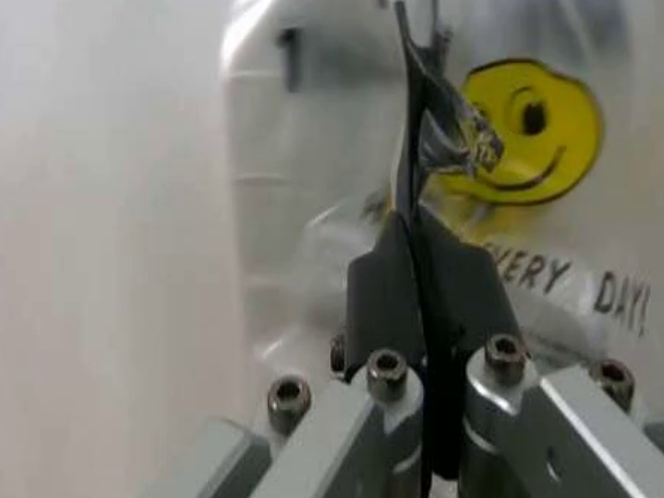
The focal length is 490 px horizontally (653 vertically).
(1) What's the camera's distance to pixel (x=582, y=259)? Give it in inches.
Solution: 10.6 in, roughly.
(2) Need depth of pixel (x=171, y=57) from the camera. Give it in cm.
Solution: Somewhere near 45.4 cm.
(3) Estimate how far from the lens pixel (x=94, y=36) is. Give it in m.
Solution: Roughly 0.501 m.
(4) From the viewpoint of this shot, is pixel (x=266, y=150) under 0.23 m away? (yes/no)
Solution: No
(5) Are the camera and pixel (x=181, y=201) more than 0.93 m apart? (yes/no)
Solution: No
